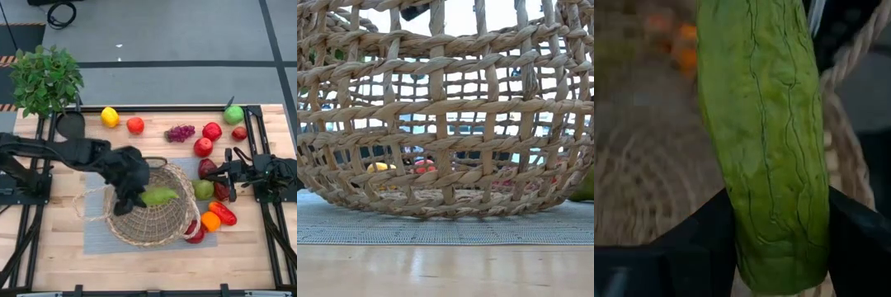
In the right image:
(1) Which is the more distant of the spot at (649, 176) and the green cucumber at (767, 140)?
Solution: The spot at (649, 176).
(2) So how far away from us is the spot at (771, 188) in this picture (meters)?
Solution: 0.083 m.
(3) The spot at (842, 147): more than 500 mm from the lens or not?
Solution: No.
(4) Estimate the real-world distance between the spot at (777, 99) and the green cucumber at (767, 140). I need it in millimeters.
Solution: 13 mm.
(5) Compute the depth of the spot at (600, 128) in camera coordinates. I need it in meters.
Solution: 0.321 m.
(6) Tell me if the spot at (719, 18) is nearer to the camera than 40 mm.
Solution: No.
